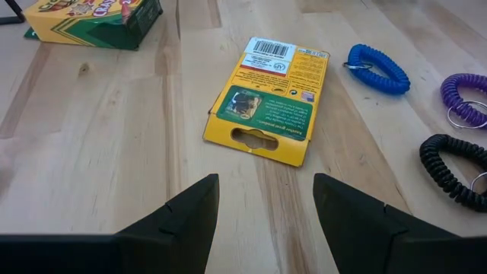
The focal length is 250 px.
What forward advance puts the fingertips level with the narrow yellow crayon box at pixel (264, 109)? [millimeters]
73
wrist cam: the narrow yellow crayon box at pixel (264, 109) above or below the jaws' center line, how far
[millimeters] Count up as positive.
16
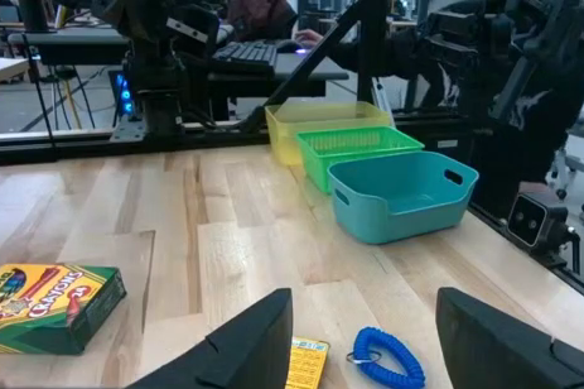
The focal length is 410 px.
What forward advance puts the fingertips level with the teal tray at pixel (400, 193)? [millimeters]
393
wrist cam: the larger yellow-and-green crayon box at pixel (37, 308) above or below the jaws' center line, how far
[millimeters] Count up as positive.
-95
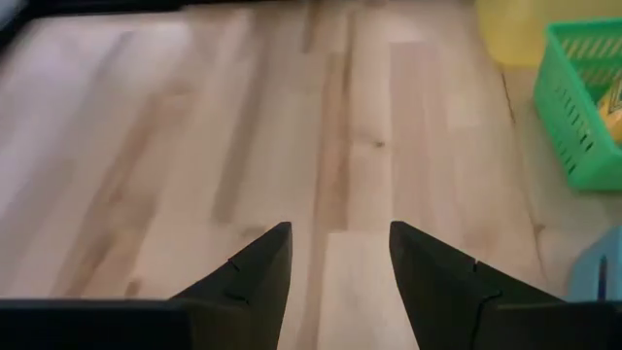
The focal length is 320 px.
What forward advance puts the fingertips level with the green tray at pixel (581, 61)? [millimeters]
147
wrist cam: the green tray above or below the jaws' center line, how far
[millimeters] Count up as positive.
58
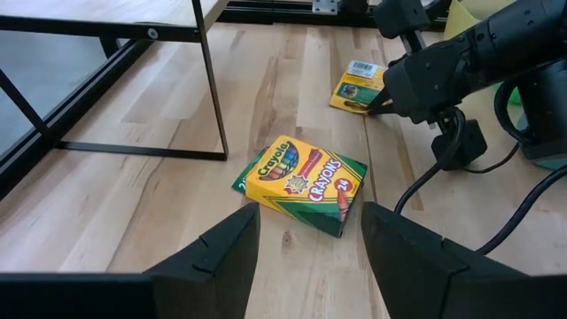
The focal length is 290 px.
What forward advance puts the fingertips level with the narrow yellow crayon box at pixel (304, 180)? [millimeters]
146
